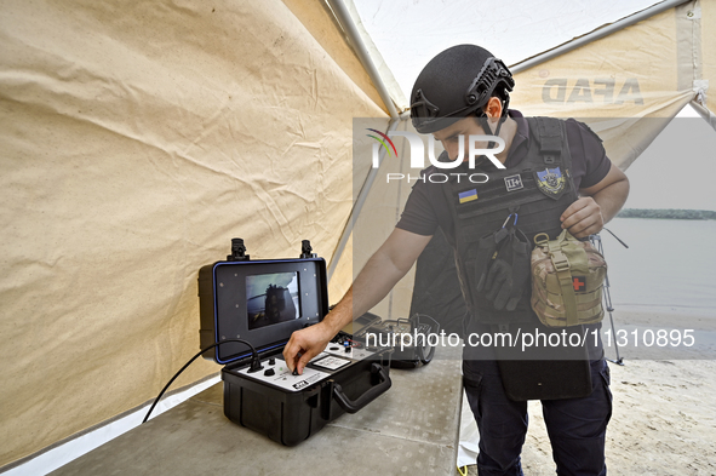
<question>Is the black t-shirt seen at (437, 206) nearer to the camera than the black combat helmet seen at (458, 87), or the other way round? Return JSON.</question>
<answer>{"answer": "black combat helmet"}</answer>
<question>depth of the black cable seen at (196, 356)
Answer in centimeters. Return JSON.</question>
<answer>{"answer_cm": 93.8}</answer>
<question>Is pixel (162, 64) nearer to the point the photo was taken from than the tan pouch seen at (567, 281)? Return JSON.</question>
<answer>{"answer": true}</answer>
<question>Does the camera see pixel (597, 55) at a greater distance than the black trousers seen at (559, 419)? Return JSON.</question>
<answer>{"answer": true}</answer>
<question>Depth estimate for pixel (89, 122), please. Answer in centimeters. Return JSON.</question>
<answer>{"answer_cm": 75.5}</answer>
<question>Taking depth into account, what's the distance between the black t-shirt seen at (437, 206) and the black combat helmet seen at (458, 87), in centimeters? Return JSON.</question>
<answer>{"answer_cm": 34.9}</answer>
